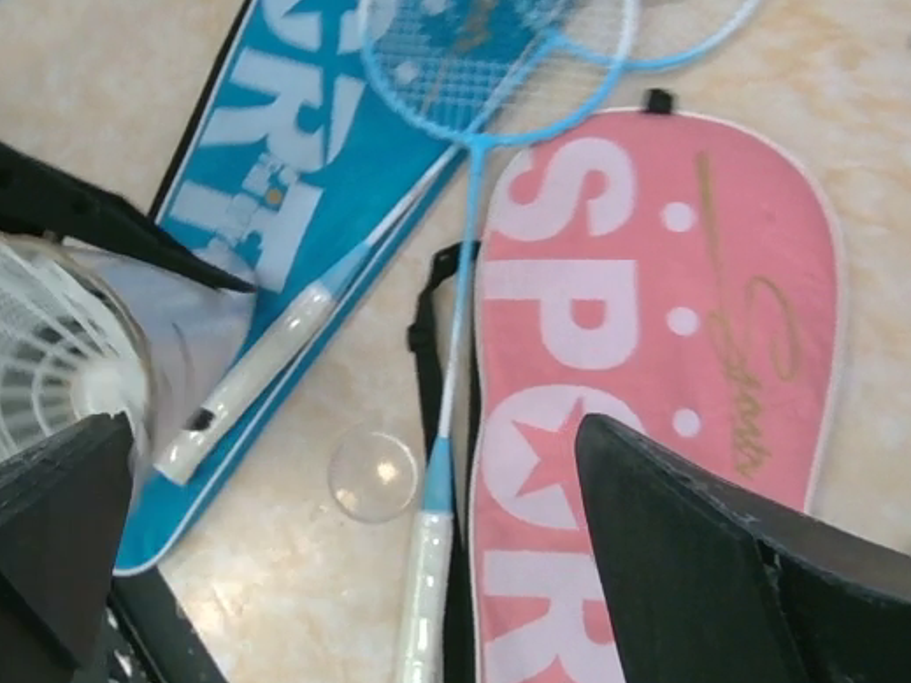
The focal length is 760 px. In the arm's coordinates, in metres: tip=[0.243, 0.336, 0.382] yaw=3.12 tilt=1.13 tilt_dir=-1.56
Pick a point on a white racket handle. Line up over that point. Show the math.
White racket handle: at (299, 323)
Going straight down, the gripper lands at: (392, 494)
Offset right in the image: about -0.063 m
Offset up in the image: about 0.113 m
Image right, in the arm's axes = (cos(yaw), sin(yaw)) = (cos(3.12), sin(3.12)) = (-1.000, 0.022)
Image up, in the arm's axes = (-sin(yaw), cos(yaw)) = (-0.022, -1.000)
Move = offset right * image right + offset up * image up = -0.063 * (-1.000, 0.022) + 0.113 * (-0.022, -1.000) = (0.061, -0.114) m
Target = tip + move = (0.243, 0.336) + (0.061, -0.114) = (0.304, 0.222) m
Distance to move = sqrt(0.061^2 + (-0.114)^2) = 0.129 m
Lined up before the move (within 0.02 m)? 0.129 >= 0.02, so no
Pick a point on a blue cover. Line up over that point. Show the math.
Blue cover: at (299, 171)
Going straight down, the gripper lands at: (392, 494)
Offset right in the image: about -0.068 m
Offset up in the image: about 0.231 m
Image right, in the arm's axes = (cos(yaw), sin(yaw)) = (cos(3.12), sin(3.12)) = (-1.000, 0.022)
Image up, in the arm's axes = (-sin(yaw), cos(yaw)) = (-0.022, -1.000)
Move = offset right * image right + offset up * image up = -0.068 * (-1.000, 0.022) + 0.231 * (-0.022, -1.000) = (0.063, -0.232) m
Target = tip + move = (0.243, 0.336) + (0.063, -0.232) = (0.306, 0.104) m
Distance to move = sqrt(0.063^2 + (-0.232)^2) = 0.240 m
Lined up before the move (within 0.02 m)? 0.240 >= 0.02, so no
